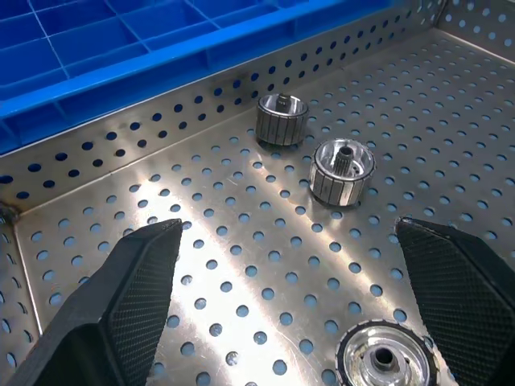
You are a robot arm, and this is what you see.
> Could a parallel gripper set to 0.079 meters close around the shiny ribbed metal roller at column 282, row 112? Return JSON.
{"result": true}
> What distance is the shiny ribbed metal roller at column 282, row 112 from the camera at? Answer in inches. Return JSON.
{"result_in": 9.5}
